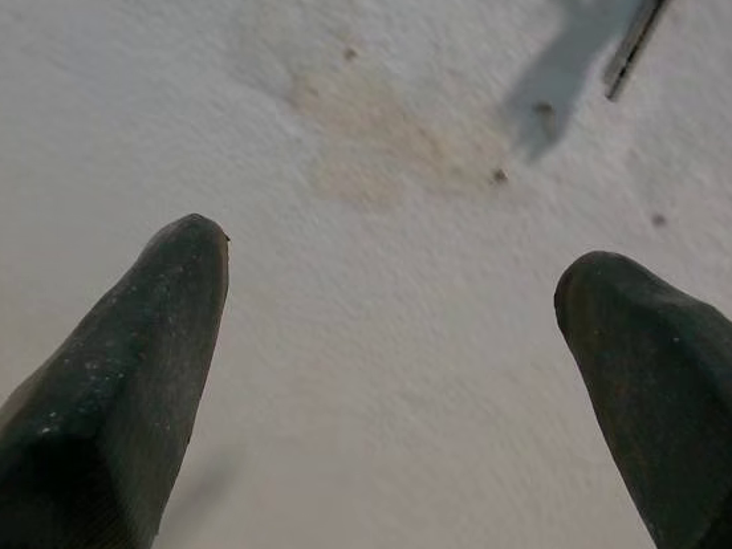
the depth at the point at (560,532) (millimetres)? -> 242 mm
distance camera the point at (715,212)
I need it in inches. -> 6.4 in
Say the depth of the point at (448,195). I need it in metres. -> 0.192 m
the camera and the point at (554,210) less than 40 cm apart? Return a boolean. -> true
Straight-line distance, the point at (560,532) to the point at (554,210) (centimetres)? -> 15.0 cm
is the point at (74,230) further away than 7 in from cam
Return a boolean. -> true
